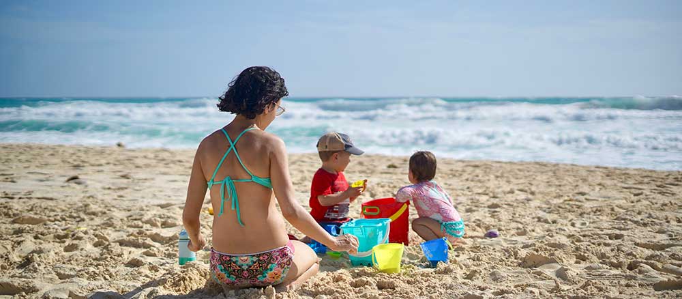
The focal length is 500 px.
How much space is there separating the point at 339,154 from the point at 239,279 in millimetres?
1386

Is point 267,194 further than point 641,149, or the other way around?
point 641,149

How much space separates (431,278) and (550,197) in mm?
3532

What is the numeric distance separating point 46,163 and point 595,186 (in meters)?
8.50

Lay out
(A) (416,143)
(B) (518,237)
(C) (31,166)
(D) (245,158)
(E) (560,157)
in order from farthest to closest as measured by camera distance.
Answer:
(A) (416,143) > (E) (560,157) > (C) (31,166) > (B) (518,237) > (D) (245,158)

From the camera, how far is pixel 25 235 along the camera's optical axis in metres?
4.15

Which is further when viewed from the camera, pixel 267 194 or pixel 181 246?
pixel 181 246

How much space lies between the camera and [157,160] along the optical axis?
9367 mm

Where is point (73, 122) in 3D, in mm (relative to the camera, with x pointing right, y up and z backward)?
(-9747, 983, -18281)

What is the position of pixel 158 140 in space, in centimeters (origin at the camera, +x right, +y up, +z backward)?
(-548, 28, -1505)

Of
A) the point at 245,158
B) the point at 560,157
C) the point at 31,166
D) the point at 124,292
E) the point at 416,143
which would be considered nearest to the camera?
the point at 245,158

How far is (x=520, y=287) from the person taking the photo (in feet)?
10.1

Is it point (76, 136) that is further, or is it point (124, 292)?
point (76, 136)

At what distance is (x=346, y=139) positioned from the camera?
388 cm

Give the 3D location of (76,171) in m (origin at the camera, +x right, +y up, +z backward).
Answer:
(-4.00, -0.34, -7.57)

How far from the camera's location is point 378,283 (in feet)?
10.2

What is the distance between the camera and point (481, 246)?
4027mm

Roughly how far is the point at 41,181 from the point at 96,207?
82.1 inches

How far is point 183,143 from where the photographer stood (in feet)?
47.5

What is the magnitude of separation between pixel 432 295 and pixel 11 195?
512 centimetres

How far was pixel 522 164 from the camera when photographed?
943 centimetres

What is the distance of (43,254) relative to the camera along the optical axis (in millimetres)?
3627

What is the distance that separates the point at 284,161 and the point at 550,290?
1.79 meters
